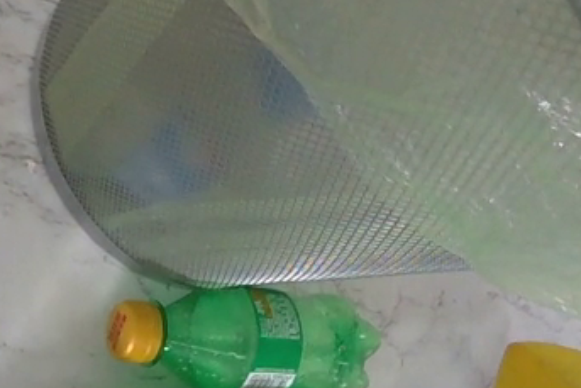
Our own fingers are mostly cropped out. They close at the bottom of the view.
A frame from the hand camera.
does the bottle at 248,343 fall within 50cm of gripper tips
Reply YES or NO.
YES
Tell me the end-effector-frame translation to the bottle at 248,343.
right 1.9cm, down 16.8cm and forward 17.7cm
